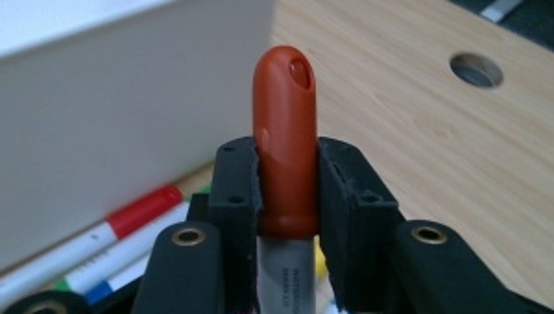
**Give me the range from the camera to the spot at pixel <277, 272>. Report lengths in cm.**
9.3 cm

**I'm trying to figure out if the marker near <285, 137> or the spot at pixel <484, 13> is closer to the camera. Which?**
the marker near <285, 137>

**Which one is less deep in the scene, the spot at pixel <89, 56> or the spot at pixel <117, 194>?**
the spot at pixel <89, 56>

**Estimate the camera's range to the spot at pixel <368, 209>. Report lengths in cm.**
7.4 cm

